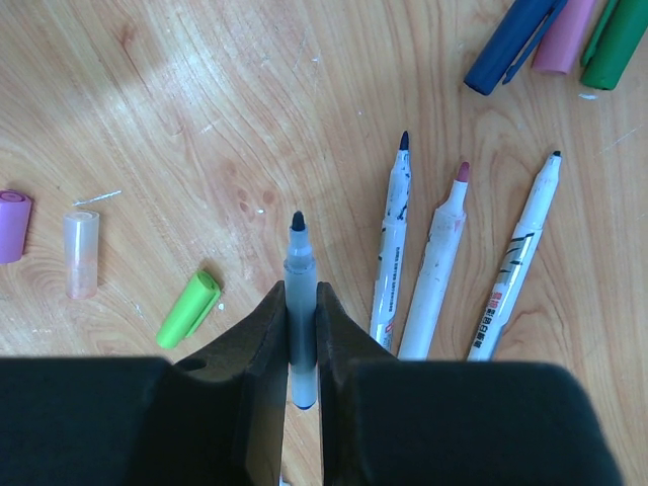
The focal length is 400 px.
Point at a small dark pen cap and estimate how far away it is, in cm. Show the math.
Pixel: (530, 17)
Endpoints: (497, 29), (530, 52)
Apparent span = sqrt((530 - 497)**2 + (52 - 29)**2) = 40 px
Real span ~ 1.4 cm
Depth = focal length * real span / apparent span = 400 * 1.4 / 40 = 14.0 cm
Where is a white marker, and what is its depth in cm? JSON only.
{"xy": [300, 275], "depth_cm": 10.7}
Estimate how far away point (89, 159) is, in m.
0.160
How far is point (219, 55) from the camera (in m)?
0.144
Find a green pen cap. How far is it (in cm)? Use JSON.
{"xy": [200, 294], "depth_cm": 17.0}
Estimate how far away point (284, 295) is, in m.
0.125
